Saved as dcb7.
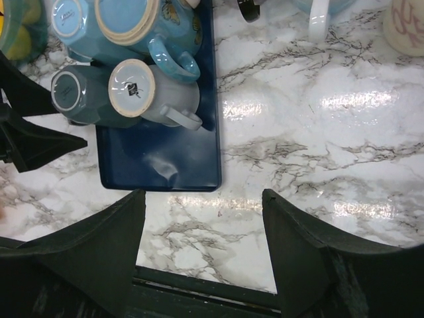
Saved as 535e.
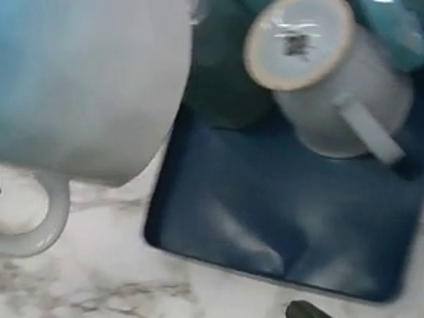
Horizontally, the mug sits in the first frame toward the left.
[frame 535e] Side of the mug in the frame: right.
